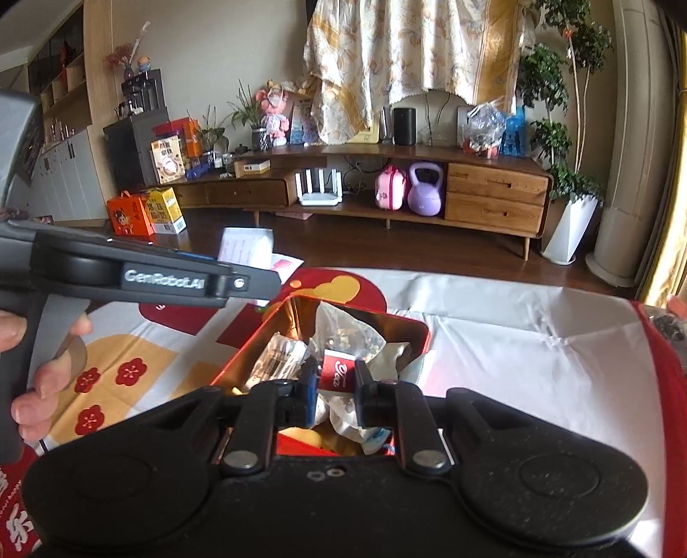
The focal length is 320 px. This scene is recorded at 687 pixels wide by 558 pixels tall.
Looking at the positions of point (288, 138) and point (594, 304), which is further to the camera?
point (288, 138)

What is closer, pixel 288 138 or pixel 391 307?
pixel 391 307

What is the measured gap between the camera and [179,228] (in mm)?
1993

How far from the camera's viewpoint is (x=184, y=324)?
1.517ft

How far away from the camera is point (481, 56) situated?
1140mm

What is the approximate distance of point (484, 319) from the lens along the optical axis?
0.428 meters

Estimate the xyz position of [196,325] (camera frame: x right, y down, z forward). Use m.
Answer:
(-0.218, 0.051, 0.461)

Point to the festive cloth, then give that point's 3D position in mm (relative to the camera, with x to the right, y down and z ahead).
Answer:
[515,318], at (266, 38, 422)

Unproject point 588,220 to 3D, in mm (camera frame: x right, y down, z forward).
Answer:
(1294, -371, 1237)

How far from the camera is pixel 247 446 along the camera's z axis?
60mm

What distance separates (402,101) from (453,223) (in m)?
0.723

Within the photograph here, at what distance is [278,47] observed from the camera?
1.479 meters

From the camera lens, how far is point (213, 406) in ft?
0.259

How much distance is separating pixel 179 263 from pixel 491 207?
1540mm

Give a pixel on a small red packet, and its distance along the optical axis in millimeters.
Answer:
[338, 374], 129 millimeters

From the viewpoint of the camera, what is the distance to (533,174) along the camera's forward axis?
1195mm

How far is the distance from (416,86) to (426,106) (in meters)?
0.174

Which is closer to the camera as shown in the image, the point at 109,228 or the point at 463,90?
the point at 463,90

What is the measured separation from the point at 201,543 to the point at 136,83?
9.191 feet
